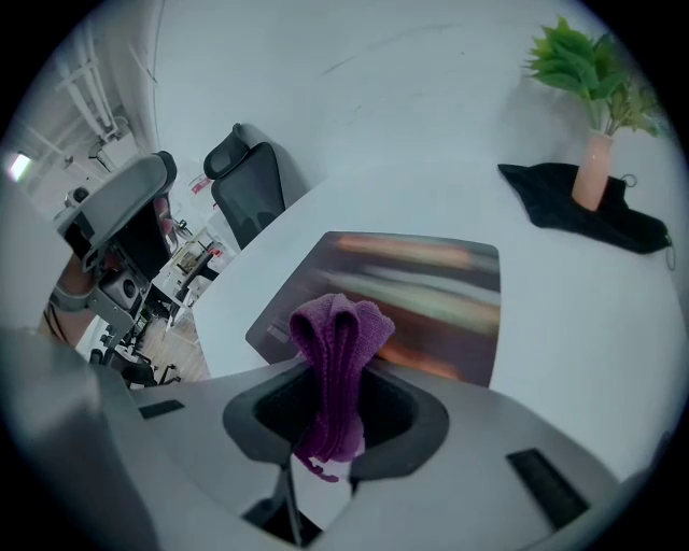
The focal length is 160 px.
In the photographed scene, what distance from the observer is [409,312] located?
0.425ft

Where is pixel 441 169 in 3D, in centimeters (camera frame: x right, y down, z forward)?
(22.1, -24.2, 29.6)

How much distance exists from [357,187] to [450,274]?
326mm

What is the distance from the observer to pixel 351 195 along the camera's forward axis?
349 mm

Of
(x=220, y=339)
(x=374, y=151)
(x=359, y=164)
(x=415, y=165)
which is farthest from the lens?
(x=359, y=164)

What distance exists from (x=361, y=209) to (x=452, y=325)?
248 millimetres

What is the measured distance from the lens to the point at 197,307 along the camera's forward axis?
295mm

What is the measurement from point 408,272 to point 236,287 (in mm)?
297

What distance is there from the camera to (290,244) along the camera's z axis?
298mm

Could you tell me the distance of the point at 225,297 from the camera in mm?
271

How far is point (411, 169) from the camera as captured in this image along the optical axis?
0.341 meters

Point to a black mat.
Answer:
(559,203)

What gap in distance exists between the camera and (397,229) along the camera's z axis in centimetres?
21.5

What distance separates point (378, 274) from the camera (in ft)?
0.551

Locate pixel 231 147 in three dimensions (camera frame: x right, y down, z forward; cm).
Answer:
(-49.8, -57.4, 52.5)

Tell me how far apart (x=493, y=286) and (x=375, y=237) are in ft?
0.477

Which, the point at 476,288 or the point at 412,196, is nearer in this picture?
the point at 476,288

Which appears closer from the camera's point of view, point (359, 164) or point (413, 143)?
point (413, 143)
